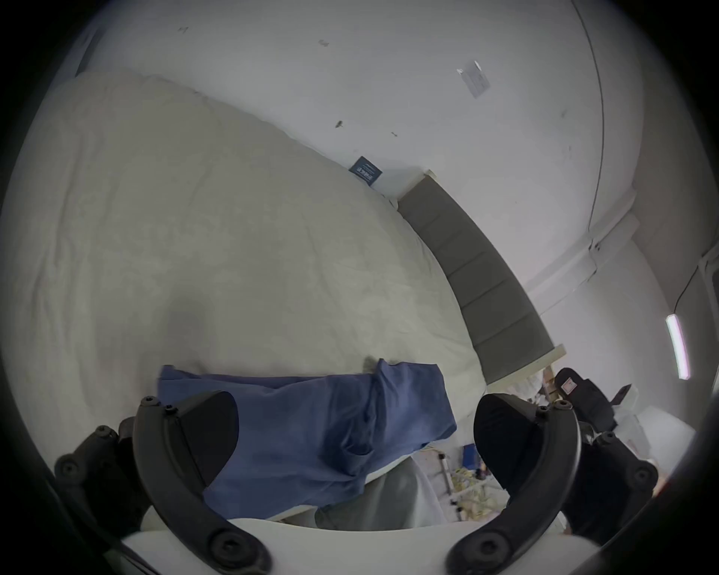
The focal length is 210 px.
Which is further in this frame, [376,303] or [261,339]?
[376,303]

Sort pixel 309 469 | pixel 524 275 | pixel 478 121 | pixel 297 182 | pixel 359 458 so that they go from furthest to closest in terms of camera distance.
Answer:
1. pixel 524 275
2. pixel 478 121
3. pixel 297 182
4. pixel 359 458
5. pixel 309 469

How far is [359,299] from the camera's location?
421 millimetres

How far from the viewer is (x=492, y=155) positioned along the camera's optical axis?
45.35 inches

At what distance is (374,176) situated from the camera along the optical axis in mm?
1159

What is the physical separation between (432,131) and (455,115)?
0.615ft

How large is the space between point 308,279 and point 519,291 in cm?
76.1

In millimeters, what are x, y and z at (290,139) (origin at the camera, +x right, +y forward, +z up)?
(-290, 717, 620)

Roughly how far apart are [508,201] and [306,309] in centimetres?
211.8

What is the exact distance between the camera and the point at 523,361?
59.8 centimetres

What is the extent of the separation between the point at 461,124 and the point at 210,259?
4.725 feet

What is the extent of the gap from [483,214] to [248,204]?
6.355 feet

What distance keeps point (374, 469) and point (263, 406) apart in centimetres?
17.2

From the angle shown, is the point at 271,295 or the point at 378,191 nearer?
the point at 271,295

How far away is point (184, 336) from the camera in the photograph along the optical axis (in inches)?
6.39

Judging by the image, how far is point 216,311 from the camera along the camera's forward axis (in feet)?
0.671

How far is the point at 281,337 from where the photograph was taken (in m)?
0.253

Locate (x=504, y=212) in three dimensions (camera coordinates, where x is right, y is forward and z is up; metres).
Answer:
(1.401, 1.679, 0.744)

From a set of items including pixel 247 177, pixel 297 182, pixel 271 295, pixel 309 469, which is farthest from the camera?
pixel 297 182

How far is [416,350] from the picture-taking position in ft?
1.539

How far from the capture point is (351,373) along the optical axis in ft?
0.998

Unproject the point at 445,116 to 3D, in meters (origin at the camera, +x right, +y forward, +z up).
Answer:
(0.490, 0.896, 0.984)
